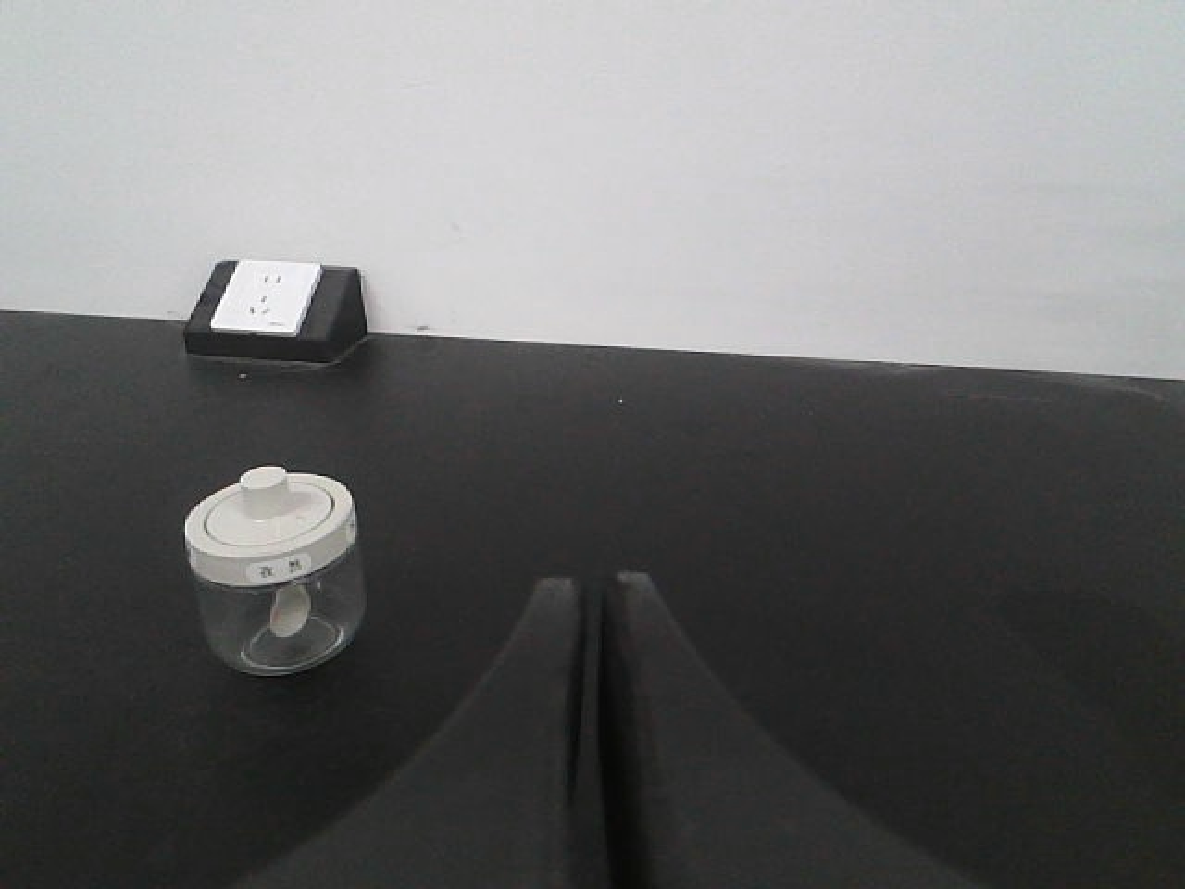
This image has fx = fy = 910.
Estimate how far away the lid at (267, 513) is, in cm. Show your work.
Real size ≈ 6.0 cm
Edges: (259, 467), (280, 582)
Size in the image = √((280 − 259)² + (582 − 467)²) = 117 px
Depth = focal length × real size / size in the image = 910 × 6.0 / 117 = 46.7 cm
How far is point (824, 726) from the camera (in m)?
0.43
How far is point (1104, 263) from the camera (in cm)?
78.4
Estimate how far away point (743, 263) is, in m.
0.83
